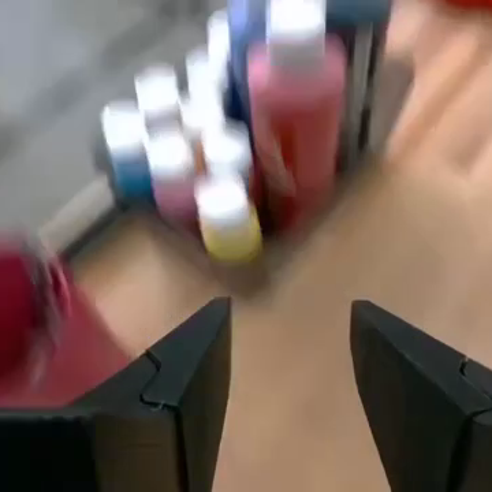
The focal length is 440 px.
| fingers-to-taller red bottle at [295, 63] vertical offset, tool frame | up 7 centimetres |
| the taller red bottle at [295, 63] lateral offset from the jaws | right 1 centimetre |
| TCP approach distance the taller red bottle at [295, 63] | 12 centimetres |
